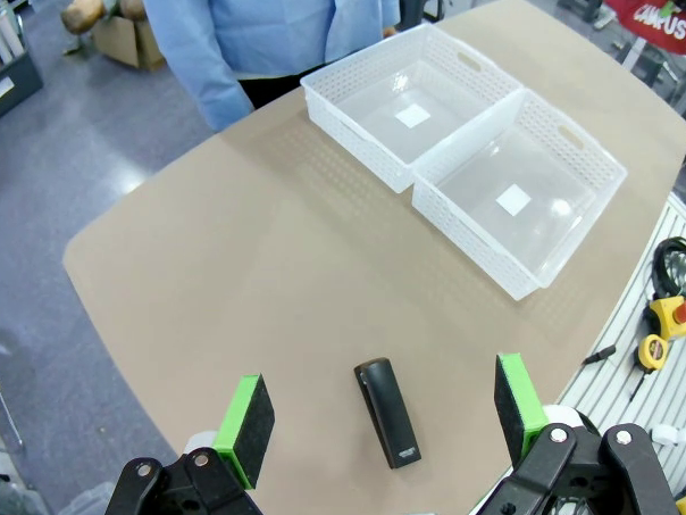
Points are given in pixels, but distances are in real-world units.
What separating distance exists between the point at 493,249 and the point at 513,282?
0.056m

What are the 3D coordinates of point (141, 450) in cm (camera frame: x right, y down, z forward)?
(-66.2, 63.0, 113.6)

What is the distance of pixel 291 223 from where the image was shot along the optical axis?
1.738 ft

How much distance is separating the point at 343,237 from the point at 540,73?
57.4cm

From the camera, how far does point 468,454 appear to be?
16.16 inches

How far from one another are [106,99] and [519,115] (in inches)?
84.40

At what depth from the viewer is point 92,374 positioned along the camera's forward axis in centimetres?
124.1

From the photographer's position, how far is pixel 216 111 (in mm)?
648

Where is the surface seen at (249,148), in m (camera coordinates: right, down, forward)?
(-0.138, -0.160, 0.583)

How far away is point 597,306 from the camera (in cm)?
50.0

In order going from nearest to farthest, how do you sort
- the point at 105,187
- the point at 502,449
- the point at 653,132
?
1. the point at 502,449
2. the point at 653,132
3. the point at 105,187

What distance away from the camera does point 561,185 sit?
587mm

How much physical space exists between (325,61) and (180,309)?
52.5cm

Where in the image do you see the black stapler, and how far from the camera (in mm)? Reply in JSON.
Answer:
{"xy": [391, 426], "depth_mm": 387}

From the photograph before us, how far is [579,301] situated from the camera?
0.501 metres

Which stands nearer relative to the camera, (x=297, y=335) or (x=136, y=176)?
(x=297, y=335)

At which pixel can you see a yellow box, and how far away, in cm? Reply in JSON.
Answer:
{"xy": [672, 314], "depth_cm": 58.0}

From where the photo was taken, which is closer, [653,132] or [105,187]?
[653,132]

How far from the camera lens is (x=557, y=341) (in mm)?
474
